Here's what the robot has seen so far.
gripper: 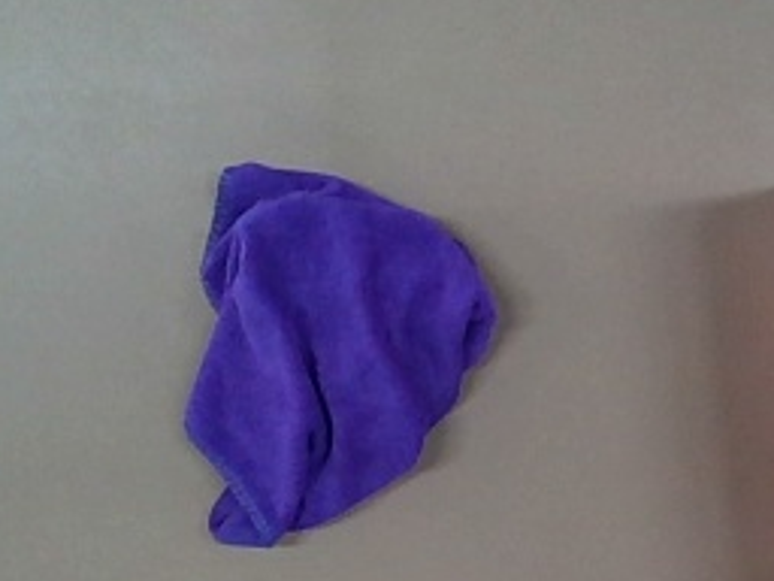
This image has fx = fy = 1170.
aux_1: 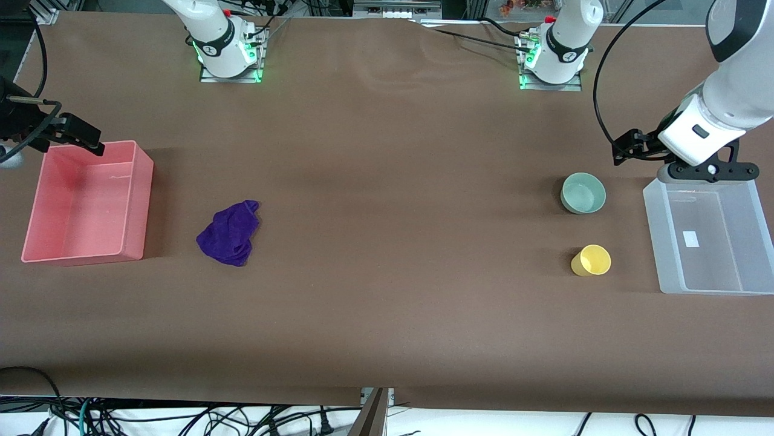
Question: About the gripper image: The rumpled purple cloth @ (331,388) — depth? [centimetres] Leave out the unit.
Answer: 56.1

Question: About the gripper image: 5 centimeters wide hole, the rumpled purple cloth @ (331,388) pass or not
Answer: No

